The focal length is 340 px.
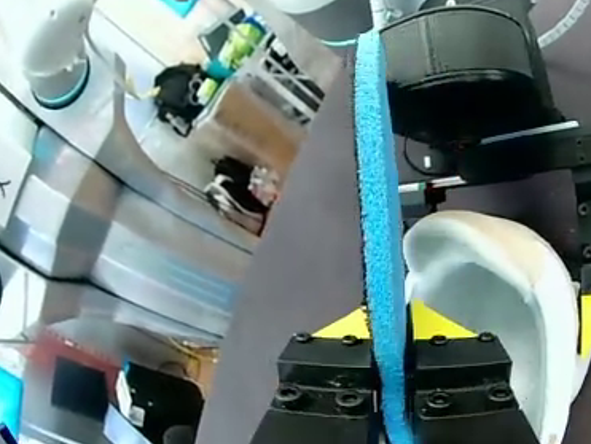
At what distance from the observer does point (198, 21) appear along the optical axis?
83.58 inches

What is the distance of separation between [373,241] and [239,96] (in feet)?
6.67

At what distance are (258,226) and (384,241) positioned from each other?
2193 millimetres

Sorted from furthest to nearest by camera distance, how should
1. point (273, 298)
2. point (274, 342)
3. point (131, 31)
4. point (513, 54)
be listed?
point (131, 31), point (273, 298), point (274, 342), point (513, 54)

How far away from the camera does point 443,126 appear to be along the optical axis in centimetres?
11.7

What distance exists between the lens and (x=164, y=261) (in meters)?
0.67

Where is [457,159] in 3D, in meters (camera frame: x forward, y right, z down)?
(0.150, 0.080, -0.030)

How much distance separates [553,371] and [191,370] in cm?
276.8

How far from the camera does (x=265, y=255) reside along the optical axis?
45.7 cm

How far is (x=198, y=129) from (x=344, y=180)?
6.206 ft

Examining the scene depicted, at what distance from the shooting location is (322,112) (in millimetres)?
517

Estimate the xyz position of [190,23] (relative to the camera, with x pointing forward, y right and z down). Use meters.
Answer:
(2.118, -0.891, -1.401)

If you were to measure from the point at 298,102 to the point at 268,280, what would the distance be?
1.81 m

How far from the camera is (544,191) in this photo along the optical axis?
18.1cm

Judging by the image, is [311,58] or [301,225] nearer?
[301,225]

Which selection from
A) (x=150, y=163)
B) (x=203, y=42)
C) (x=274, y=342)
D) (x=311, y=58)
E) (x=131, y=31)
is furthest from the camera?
(x=131, y=31)

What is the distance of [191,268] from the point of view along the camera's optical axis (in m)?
0.70

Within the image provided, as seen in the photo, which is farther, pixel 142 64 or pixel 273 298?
pixel 142 64

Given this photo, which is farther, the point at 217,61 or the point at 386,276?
the point at 217,61

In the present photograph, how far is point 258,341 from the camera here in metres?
0.39

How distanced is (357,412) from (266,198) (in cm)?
214.0

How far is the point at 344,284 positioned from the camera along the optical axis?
30.9 cm

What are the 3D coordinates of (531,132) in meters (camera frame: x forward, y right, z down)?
(0.115, 0.101, -0.038)
